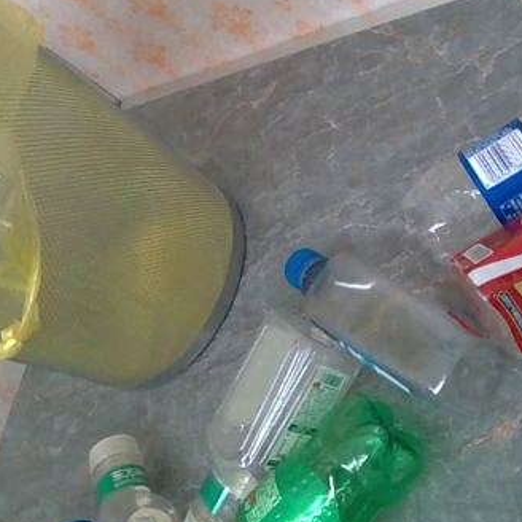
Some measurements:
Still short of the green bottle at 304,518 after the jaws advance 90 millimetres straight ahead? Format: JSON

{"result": true}

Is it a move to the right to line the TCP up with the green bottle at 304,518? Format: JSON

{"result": true}

